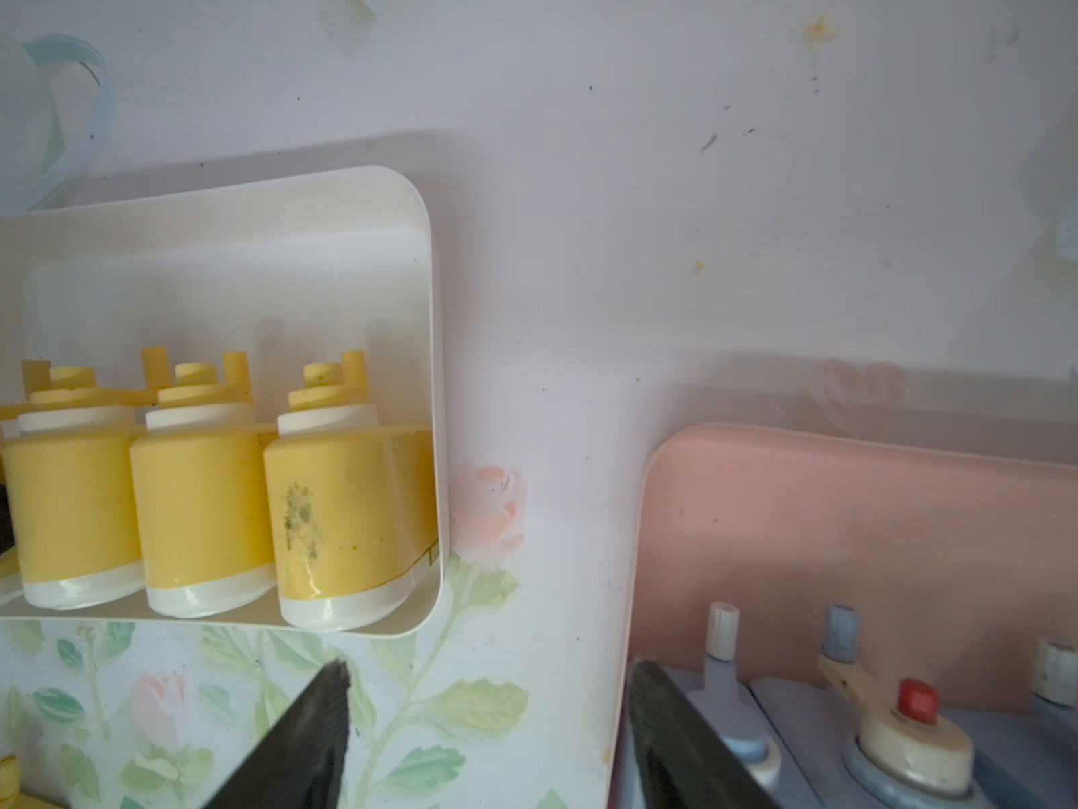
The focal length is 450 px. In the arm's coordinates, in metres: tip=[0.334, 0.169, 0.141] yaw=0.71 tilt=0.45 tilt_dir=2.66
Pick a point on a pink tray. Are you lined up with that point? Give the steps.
Pink tray: pixel (979, 554)
Spot straight below the gripper: (537, 517)
Gap right in the picture ≈ 0.188 m
Gap up in the picture ≈ -0.004 m
Picture right, in the arm's axes = (cos(yaw), sin(yaw)) = (cos(0.71), sin(0.71)) = (0.758, 0.652)
Picture up, in the arm's axes = (-sin(yaw), cos(yaw)) = (-0.652, 0.758)
Move = gap right × picture right + gap up × picture up = 0.188 × (0.758, 0.652) + (-0.004) × (-0.652, 0.758) = (0.145, 0.120) m
Target = tip + move = (0.334, 0.169) + (0.145, 0.120) = (0.479, 0.289) m
Length of the move = √(0.145² + 0.120²) = 0.188 m
Lined up (within 0.02 m)? 0.188 ≥ 0.02, so no
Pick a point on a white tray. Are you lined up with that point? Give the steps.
White tray: pixel (292, 271)
Spot straight below the gripper: (537, 517)
Gap right in the picture ≈ -0.131 m
Gap up in the picture ≈ 0.116 m
Picture right, in the arm's axes = (cos(yaw), sin(yaw)) = (cos(0.71), sin(0.71)) = (0.758, 0.652)
Picture up, in the arm's axes = (-sin(yaw), cos(yaw)) = (-0.652, 0.758)
Move = gap right × picture right + gap up × picture up = -0.131 × (0.758, 0.652) + 0.116 × (-0.652, 0.758) = (-0.175, 0.003) m
Target = tip + move = (0.334, 0.169) + (-0.175, 0.003) = (0.159, 0.172) m
Length of the move = √((-0.175)² + 0.003²) = 0.175 m
Lined up (within 0.02 m)? 0.175 ≥ 0.02, so no
